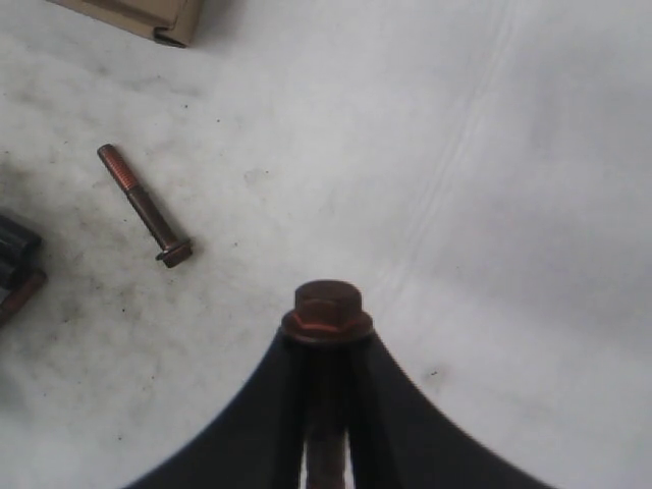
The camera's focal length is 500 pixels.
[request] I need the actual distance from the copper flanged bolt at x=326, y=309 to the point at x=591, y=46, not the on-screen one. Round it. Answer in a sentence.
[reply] Between the copper flanged bolt at x=326, y=309 and the point at x=591, y=46, the distance is 22 centimeters.
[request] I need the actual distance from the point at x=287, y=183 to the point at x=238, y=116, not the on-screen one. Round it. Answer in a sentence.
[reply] Between the point at x=287, y=183 and the point at x=238, y=116, the distance is 4 centimeters.
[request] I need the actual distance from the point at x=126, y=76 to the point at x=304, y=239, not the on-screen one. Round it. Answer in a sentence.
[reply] Between the point at x=126, y=76 and the point at x=304, y=239, the distance is 13 centimeters.
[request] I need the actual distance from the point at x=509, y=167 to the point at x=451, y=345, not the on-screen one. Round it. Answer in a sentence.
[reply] Between the point at x=509, y=167 and the point at x=451, y=345, the distance is 10 centimeters.
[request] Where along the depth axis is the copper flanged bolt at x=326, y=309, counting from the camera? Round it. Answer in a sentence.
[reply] From where the picture was taken, the copper flanged bolt at x=326, y=309 is about 11 centimeters away.
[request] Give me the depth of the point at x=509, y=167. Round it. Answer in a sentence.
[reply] The point at x=509, y=167 sits 27 centimeters from the camera.
